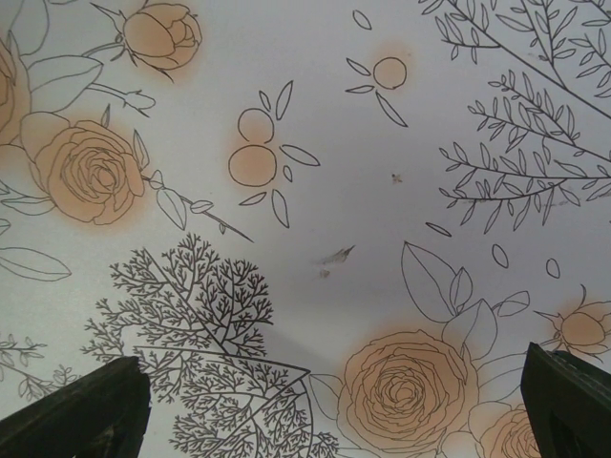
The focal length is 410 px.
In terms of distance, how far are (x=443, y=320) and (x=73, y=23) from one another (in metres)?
0.12

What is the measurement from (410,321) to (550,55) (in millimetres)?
79

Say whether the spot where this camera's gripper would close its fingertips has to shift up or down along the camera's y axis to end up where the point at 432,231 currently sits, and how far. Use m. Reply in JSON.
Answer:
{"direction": "up", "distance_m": 0.034}

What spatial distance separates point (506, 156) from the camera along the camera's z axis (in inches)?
4.11

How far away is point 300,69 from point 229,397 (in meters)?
0.09

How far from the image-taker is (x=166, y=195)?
0.366ft

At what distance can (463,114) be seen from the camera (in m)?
0.10

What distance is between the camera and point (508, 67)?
0.10m

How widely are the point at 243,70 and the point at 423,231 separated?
6.3 cm

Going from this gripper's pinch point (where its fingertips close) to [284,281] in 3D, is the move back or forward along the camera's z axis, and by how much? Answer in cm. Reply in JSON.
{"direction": "forward", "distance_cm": 1.9}

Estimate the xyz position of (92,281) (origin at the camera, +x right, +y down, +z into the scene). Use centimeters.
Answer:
(-5.8, 1.5, 11.7)

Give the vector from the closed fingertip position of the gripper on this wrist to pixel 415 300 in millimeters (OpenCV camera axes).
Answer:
(22, -15, 17)

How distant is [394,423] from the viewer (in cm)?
11.8

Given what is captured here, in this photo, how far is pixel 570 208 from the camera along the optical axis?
4.14 inches

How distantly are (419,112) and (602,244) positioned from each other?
0.206ft

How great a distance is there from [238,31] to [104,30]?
0.110 ft

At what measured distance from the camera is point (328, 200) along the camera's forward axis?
10.9cm

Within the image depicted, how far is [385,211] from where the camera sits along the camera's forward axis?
0.356 ft

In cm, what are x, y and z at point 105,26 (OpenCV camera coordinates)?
(-5.0, -5.1, 10.6)

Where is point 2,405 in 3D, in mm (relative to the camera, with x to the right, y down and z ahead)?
(-87, 51, 124)

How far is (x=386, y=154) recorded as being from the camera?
0.349 feet

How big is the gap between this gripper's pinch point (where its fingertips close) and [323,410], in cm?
3.0
